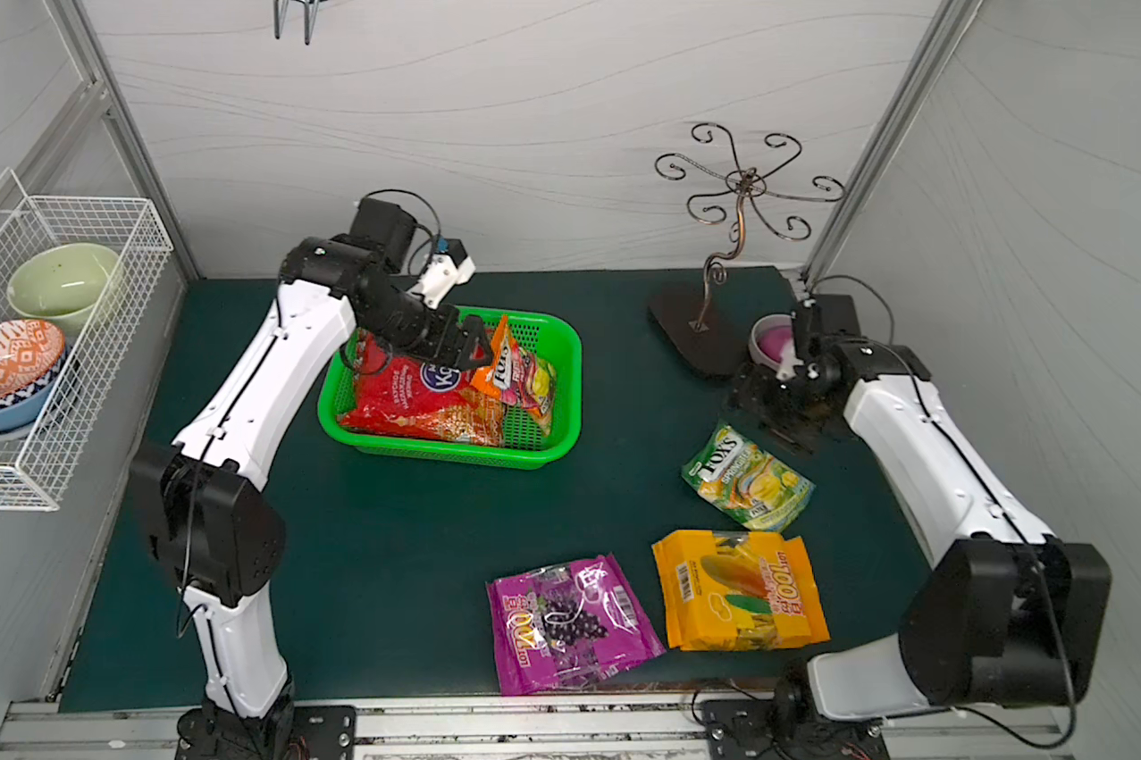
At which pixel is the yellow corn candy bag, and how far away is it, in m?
(725, 589), 0.810 m
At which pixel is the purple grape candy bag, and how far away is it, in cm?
(570, 627), 78.5 cm
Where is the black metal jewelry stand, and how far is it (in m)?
(691, 318), 1.133 m
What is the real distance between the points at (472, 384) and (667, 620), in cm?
40.1
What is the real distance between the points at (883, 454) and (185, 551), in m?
0.58
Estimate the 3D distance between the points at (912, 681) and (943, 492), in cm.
14.3
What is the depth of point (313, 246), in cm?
60.1
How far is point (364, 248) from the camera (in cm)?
65.6
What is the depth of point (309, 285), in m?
0.57
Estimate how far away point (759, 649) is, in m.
0.79
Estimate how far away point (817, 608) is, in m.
0.81
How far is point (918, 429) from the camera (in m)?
0.54
